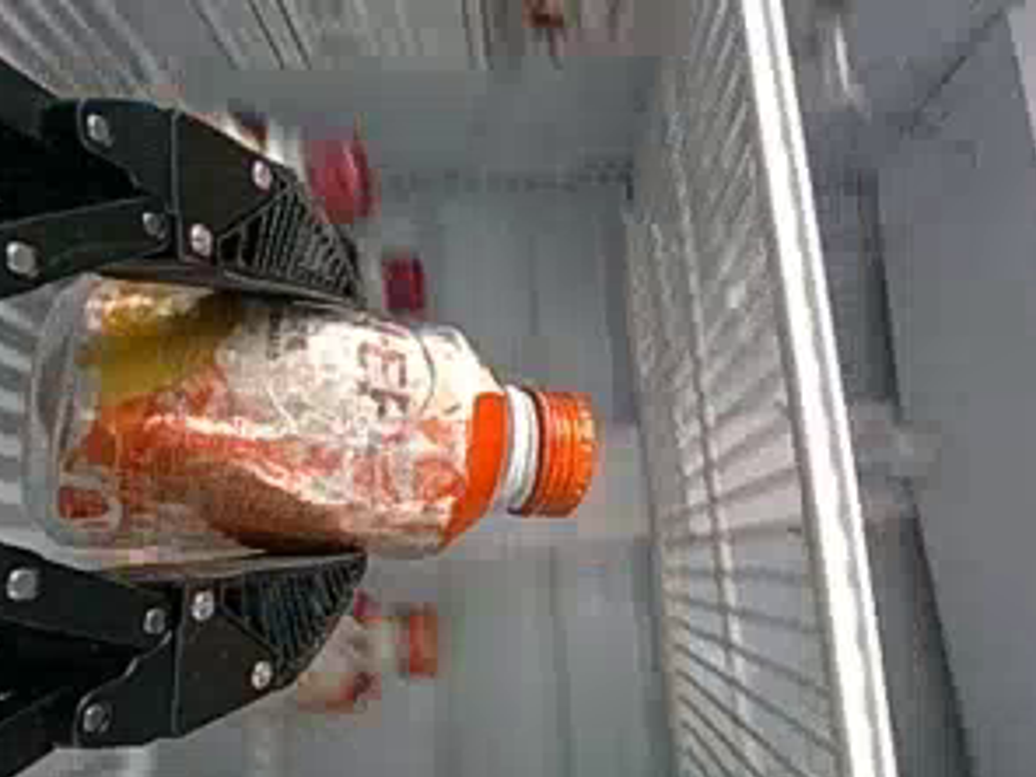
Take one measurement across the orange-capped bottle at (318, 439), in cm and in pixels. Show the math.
True span ≈ 12.7 cm
Edge pixels: (32, 409), (592, 468)
Span in pixels = √((592 - 32)² + (468 - 409)²) = 563 px
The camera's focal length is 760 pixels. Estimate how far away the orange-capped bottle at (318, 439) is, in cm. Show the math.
Depth = focal length · true span / span in pixels = 760 · 12.7 / 563 = 17.1 cm
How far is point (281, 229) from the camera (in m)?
0.152
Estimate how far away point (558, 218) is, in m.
0.607
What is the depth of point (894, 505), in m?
0.560
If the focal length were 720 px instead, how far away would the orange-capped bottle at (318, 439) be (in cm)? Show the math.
Depth = focal length · true span / span in pixels = 720 · 12.7 / 563 = 16.2 cm
